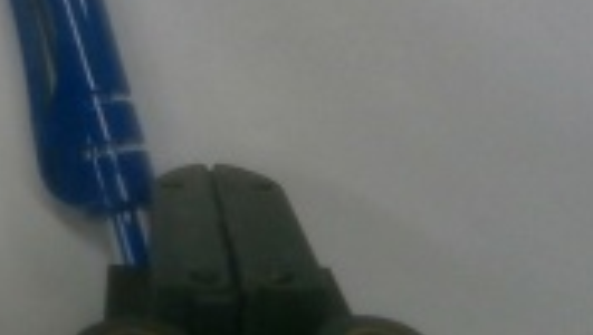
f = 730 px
The Euclidean distance from point (75, 216) to the blue pen seen at (65, 75) measures 2.2 cm.
Between point (346, 172) and point (423, 185), the distance is 1.3 cm.
The depth of the blue pen seen at (65, 75) is 10.6 cm.
Of point (75, 216) and point (390, 326), the camera is closer to point (390, 326).
